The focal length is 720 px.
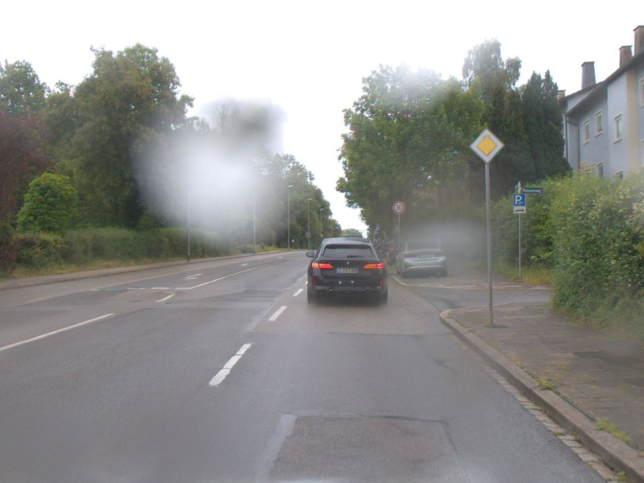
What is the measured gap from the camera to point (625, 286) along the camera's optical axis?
1071 cm

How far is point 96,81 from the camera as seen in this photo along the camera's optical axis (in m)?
48.7

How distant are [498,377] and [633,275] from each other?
146 inches

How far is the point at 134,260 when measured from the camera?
148 ft

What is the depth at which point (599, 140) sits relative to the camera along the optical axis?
39349mm

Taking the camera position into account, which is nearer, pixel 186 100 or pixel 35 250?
pixel 35 250

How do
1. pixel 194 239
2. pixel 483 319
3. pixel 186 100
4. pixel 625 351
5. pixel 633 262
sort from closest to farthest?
pixel 625 351 < pixel 633 262 < pixel 483 319 < pixel 186 100 < pixel 194 239

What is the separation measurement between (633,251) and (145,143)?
39434mm

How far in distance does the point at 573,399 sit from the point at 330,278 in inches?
383

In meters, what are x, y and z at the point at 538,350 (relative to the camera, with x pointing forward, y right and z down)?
(8.77, 2.64, 1.27)

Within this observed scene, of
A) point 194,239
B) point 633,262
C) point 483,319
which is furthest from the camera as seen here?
point 194,239

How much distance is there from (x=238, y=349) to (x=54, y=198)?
30.0m

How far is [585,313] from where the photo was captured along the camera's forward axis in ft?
39.5

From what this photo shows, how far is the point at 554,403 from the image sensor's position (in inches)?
263

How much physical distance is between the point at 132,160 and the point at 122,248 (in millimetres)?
5982

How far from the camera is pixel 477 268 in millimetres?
30583

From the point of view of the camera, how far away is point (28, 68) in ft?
252

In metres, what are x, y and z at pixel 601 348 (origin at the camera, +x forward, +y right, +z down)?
(8.92, 3.48, 1.27)

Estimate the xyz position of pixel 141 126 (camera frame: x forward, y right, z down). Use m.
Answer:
(45.93, -11.33, -6.91)

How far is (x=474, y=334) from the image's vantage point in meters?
10.7

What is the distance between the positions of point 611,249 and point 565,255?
116cm

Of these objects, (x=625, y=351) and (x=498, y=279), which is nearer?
(x=625, y=351)

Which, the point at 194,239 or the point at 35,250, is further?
the point at 194,239
